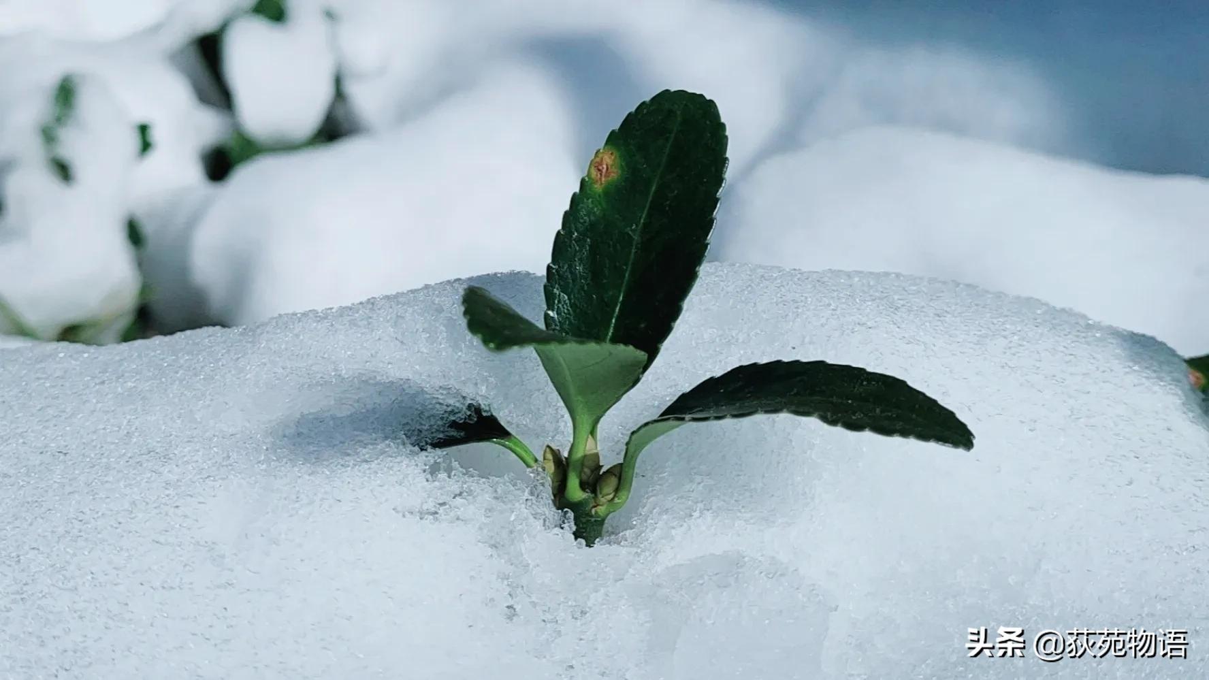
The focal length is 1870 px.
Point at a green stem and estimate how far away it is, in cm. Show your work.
Pixel: (577, 462)
Edge pixels: (572, 506), (581, 423)
Size in pixels = √((581 - 572)² + (506 - 423)²) = 83 px
Actual size ≈ 1.6 cm
Depth = focal length × actual size / size in pixels = 1870 × 1.6 / 83 = 36.0 cm
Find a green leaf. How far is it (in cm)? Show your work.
Pixel: (805, 397)
Edge pixels: (631, 433), (950, 412)
Size in pixels = √((950 - 631)² + (433 - 412)²) = 320 px
Actual size ≈ 5.9 cm
Depth = focal length × actual size / size in pixels = 1870 × 5.9 / 320 = 34.5 cm
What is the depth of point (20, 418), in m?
0.413
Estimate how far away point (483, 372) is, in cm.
41.2
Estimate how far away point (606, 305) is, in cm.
36.6
